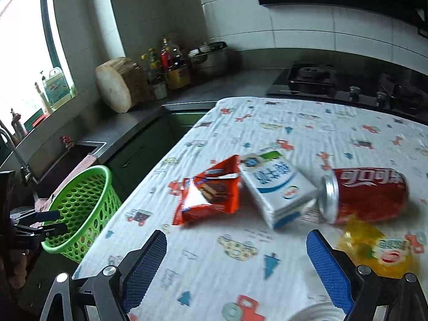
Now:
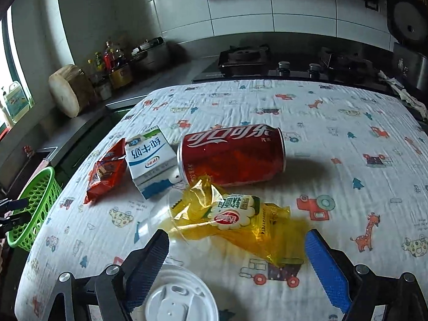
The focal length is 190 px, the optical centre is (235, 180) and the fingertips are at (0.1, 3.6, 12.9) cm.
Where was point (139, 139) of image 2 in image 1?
[256, 160]
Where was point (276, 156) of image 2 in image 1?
[404, 200]
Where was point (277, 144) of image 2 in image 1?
[405, 190]
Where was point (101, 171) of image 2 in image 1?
[209, 191]
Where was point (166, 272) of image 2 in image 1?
[318, 309]
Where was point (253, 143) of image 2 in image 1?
[393, 189]
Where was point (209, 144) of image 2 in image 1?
[362, 185]
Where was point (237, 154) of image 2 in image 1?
[381, 197]
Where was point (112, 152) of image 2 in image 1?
[221, 169]
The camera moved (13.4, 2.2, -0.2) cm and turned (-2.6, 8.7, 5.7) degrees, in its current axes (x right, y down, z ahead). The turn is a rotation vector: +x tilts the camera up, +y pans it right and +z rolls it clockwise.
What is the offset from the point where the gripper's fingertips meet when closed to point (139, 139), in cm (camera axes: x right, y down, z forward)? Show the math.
Same point in image 1: (256, 160)
Lens distortion: too large to triangulate
Estimated depth ≈ 25.9 cm
Right of the camera ≈ -14.6 cm
Down from the camera ≈ -6.2 cm
Offset = (right, down, depth) − fingertips = (-14.6, -6.2, 25.9) − (0.1, 3.6, 12.9) = (-14.7, -9.8, 13.0) cm
Is that point where the fingertips would close? no
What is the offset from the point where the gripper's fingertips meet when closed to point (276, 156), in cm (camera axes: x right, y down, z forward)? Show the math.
Same point in image 1: (404, 200)
Lens distortion: too large to triangulate
Estimated depth ≈ 18.7 cm
Right of the camera ≈ 4.2 cm
Down from the camera ≈ -2.5 cm
Offset = (right, down, depth) − fingertips = (4.2, -2.5, 18.7) − (0.1, 3.6, 12.9) = (4.1, -6.1, 5.8) cm
Is that point where the fingertips would close? no
